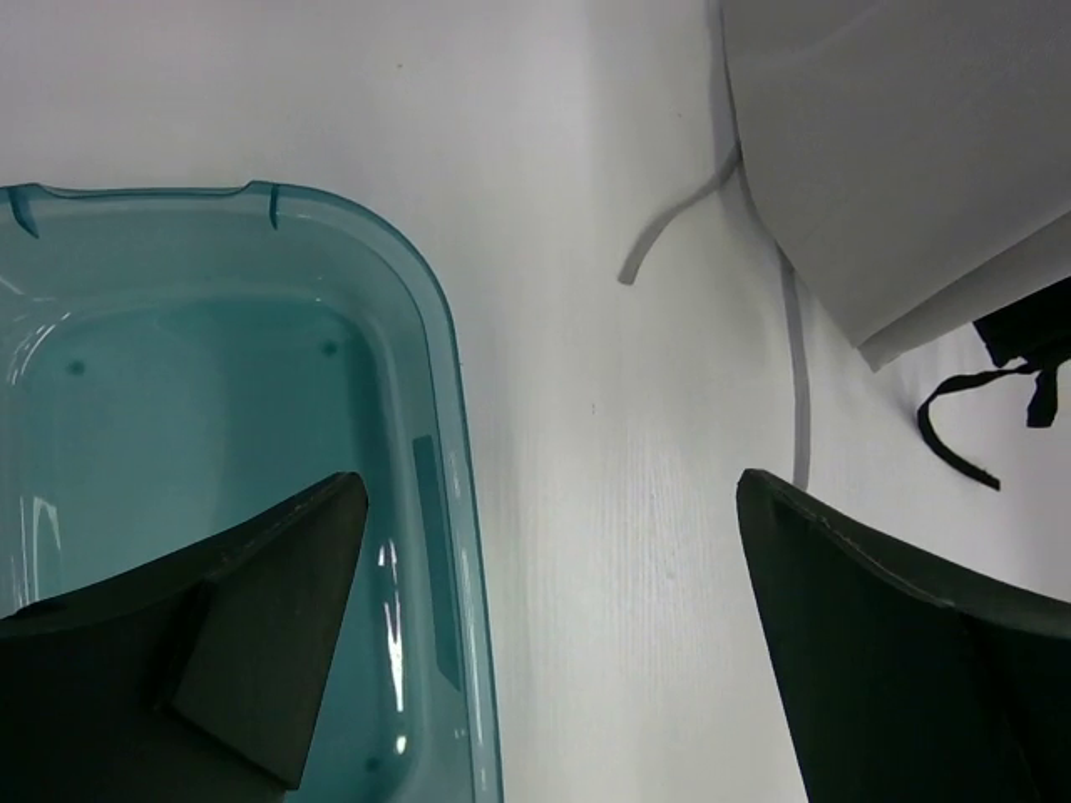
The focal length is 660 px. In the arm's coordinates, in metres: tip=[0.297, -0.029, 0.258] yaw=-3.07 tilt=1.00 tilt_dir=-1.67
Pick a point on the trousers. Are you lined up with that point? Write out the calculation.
Trousers: pixel (912, 151)
Where the gripper would land if it went straight down: (464, 480)
Error right in the image: about 0.210 m
Error up in the image: about 0.158 m
Image right, in the arm's axes = (cos(yaw), sin(yaw)) = (cos(-3.07), sin(-3.07)) = (-0.997, -0.072)
Image up, in the arm's axes = (-sin(yaw), cos(yaw)) = (0.072, -0.997)
Move = error right * image right + error up * image up = 0.210 * (-0.997, -0.072) + 0.158 * (0.072, -0.997) = (-0.198, -0.173) m
New position = tip + move = (0.297, -0.029) + (-0.198, -0.173) = (0.099, -0.202) m
Length of the move = sqrt((-0.198)^2 + (-0.173)^2) = 0.263 m
Lined up (within 0.02 m)? 0.263 >= 0.02, so no
